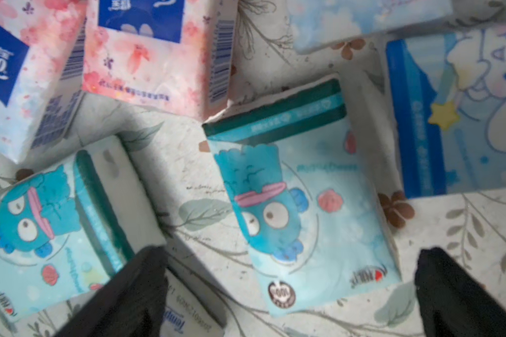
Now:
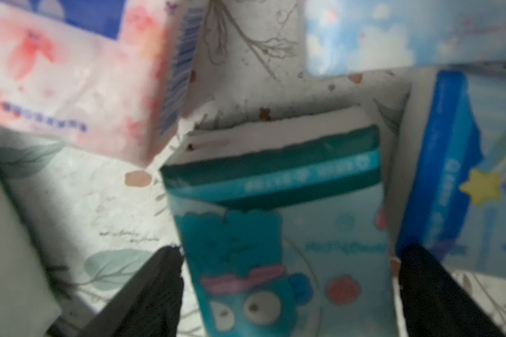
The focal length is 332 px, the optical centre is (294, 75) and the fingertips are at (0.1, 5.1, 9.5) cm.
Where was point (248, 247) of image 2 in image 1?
[259, 171]
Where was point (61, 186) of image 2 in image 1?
[161, 155]
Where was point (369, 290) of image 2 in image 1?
[349, 200]
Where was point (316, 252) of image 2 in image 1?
[305, 171]
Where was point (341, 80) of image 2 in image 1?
[334, 58]
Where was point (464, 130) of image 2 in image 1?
[415, 76]
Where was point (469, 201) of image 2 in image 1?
[439, 130]
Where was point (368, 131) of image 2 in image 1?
[329, 82]
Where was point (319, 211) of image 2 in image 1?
[302, 141]
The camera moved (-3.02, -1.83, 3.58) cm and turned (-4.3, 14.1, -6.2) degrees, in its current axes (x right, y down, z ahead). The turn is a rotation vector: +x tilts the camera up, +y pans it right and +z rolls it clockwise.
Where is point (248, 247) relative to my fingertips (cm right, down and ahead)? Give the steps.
Match in image 1: (259, 171)
Lens distortion: small
Corrected for the turn = (259, 171) rotated by (4.3, -14.1, 6.2) degrees = (164, 140)
Disparity in y = 140 - 247 = -107 px
Pixels from centre = 140 - 75 = 65 px
Depth = (focal length * move down - pixels from centre * move ahead) / disparity = (332 * (-1.83) - 65 * 3.58) / (-107) = (-607.56 - 232.7) / (-107) = -840.26 / (-107) = 7.9 cm
Right of the camera: about -1.1 cm
Down from the camera: about 3.8 cm
From the fingertips = (right, down, depth) - fingertips = (-1.1, 3.8, 7.9) - (0.1, 5.1, 9.5) = (-1.2, -1.3, -1.6) cm
Would the fingertips close on that exact spot? no
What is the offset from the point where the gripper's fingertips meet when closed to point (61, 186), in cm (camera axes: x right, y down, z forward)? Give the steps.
Match in image 1: (161, 155)
Lens distortion: small
Corrected for the turn = (161, 155) rotated by (4.3, -14.1, 6.2) degrees = (48, 117)
Disparity in y = 117 - 186 = -69 px
Pixels from centre = 117 - 75 = 42 px
Depth = (focal length * move down - pixels from centre * move ahead) / disparity = (332 * (-1.83) - 42 * 3.58) / (-69) = (-607.56 - 150.36) / (-69) = -757.92 / (-69) = 11.0 cm
Right of the camera: about -7.7 cm
Down from the camera: about 3.4 cm
From the fingertips = (right, down, depth) - fingertips = (-7.7, 3.4, 11.0) - (0.1, 5.1, 9.5) = (-7.8, -1.7, 1.5) cm
Would the fingertips close on that exact spot? no
